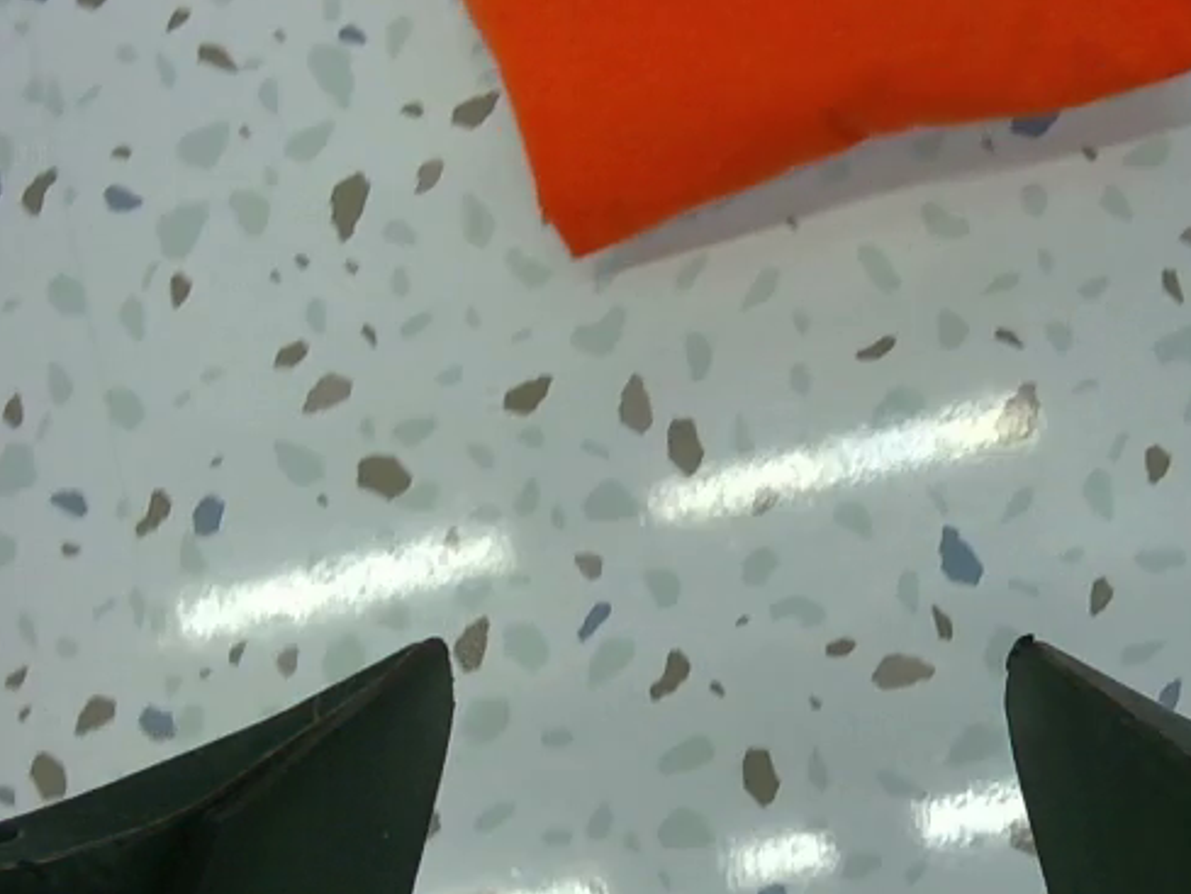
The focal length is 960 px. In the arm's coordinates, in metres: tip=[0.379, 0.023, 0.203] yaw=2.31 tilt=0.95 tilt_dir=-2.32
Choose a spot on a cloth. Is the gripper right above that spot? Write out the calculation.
Cloth: at (675, 79)
Spot straight below the gripper: (794, 638)
Offset right in the picture ≈ -0.031 m
Offset up in the picture ≈ 0.169 m
Picture right, in the arm's axes = (cos(yaw), sin(yaw)) = (cos(2.31), sin(2.31)) = (-0.674, 0.739)
Picture up, in the arm's axes = (-sin(yaw), cos(yaw)) = (-0.739, -0.674)
Move = offset right × picture right + offset up × picture up = -0.031 × (-0.674, 0.739) + 0.169 × (-0.739, -0.674) = (-0.104, -0.137) m
New position = tip + move = (0.379, 0.023) + (-0.104, -0.137) = (0.275, -0.114) m
Distance to move = √((-0.104)² + (-0.137)²) = 0.172 m
Lined up (within 0.02 m)? 0.172 ≥ 0.02, so no
